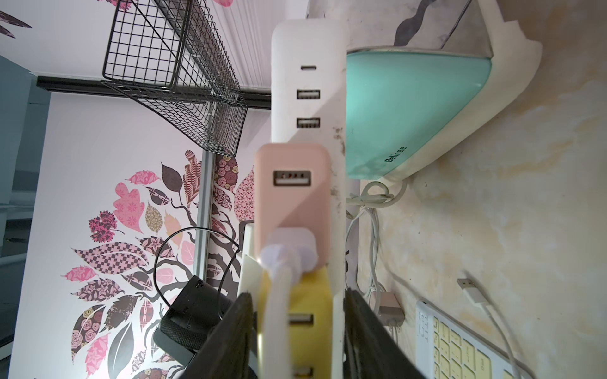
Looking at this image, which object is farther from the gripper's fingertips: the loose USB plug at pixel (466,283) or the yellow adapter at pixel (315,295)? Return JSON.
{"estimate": "loose USB plug"}

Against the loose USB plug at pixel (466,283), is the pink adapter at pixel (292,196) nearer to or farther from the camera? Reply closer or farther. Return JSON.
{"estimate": "closer"}

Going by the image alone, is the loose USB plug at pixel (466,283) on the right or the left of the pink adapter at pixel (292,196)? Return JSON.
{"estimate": "right"}

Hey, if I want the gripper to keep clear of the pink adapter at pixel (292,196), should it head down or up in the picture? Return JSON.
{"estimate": "down"}

